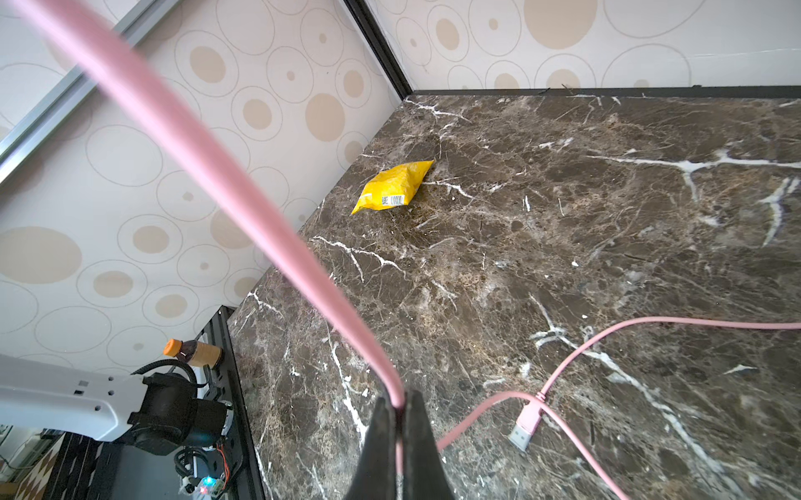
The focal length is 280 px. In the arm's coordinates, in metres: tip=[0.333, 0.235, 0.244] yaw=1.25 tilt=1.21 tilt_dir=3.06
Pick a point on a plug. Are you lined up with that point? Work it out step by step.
Plug: at (527, 426)
Where the gripper would land, going straight down: (532, 456)
Gap right in the image ≈ 0.003 m
Gap up in the image ≈ 0.021 m
Image right, in the arm's axes = (cos(yaw), sin(yaw)) = (cos(1.25), sin(1.25)) = (0.315, 0.949)
Image up, in the arm's axes = (-sin(yaw), cos(yaw)) = (-0.949, 0.315)
Move = gap right × image right + gap up × image up = 0.003 × (0.315, 0.949) + 0.021 × (-0.949, 0.315) = (-0.019, 0.009) m
Target = tip + move = (0.333, 0.235) + (-0.019, 0.009) = (0.314, 0.244) m
Distance to move = √((-0.019)² + 0.009²) = 0.021 m
Lined up (within 0.02 m)? 0.021 ≥ 0.02, so no
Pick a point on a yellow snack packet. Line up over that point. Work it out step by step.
Yellow snack packet: at (391, 186)
Where the gripper would land, going straight down: (532, 456)
Gap right in the image ≈ -0.115 m
Gap up in the image ≈ 0.353 m
Image right, in the arm's axes = (cos(yaw), sin(yaw)) = (cos(1.25), sin(1.25)) = (0.315, 0.949)
Image up, in the arm's axes = (-sin(yaw), cos(yaw)) = (-0.949, 0.315)
Move = gap right × image right + gap up × image up = -0.115 × (0.315, 0.949) + 0.353 × (-0.949, 0.315) = (-0.371, 0.002) m
Target = tip + move = (0.333, 0.235) + (-0.371, 0.002) = (-0.038, 0.237) m
Distance to move = √((-0.371)² + 0.002²) = 0.371 m
Lined up before moving (within 0.02 m)? 0.371 ≥ 0.02, so no
